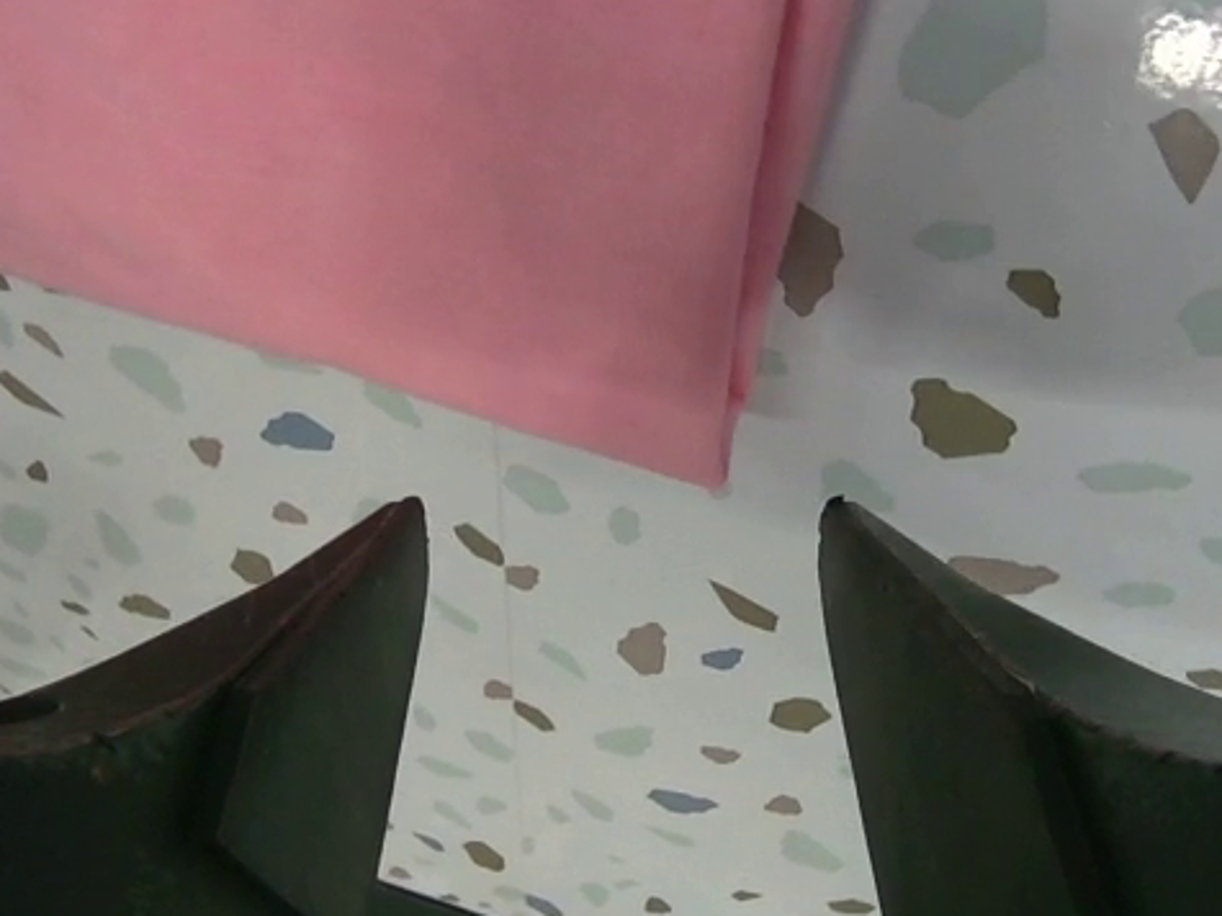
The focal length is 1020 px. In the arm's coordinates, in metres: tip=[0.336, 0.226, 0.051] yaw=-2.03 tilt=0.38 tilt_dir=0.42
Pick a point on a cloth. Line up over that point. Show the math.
Cloth: at (418, 81)
Going straight down, the gripper lands at: (668, 421)
Error right in the image ≈ -0.038 m
Error up in the image ≈ 0.055 m
Image right, in the arm's axes = (cos(yaw), sin(yaw)) = (cos(-2.03), sin(-2.03)) = (-0.443, -0.896)
Image up, in the arm's axes = (-sin(yaw), cos(yaw)) = (0.896, -0.443)
Move = error right × image right + error up × image up = -0.038 × (-0.443, -0.896) + 0.055 × (0.896, -0.443) = (0.066, 0.010) m
New position = tip + move = (0.336, 0.226) + (0.066, 0.010) = (0.402, 0.236) m
Distance to move = √(0.066² + 0.010²) = 0.067 m
Lined up before moving (within 0.02 m)? 0.067 ≥ 0.02, so no
